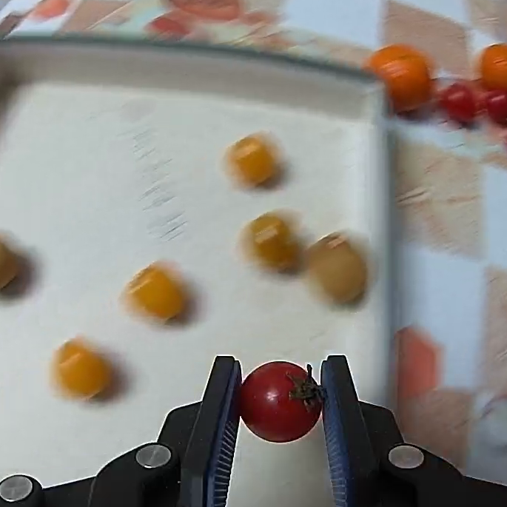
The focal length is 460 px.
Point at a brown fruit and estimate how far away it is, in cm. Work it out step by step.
Location: (336, 265)
Opposite edges: (320, 240), (358, 300)
Size in pixels = √((358 − 320)² + (300 − 240)²) = 71 px
Real size ≈ 2.8 cm
Distance from the camera = focal length × real size ÷ size in pixels = 460 × 2.8 ÷ 71 = 18.1 cm
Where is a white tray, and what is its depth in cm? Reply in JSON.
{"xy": [85, 148], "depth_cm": 20.3}
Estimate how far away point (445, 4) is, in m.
0.297
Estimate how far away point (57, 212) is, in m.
0.189
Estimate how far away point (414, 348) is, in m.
0.192
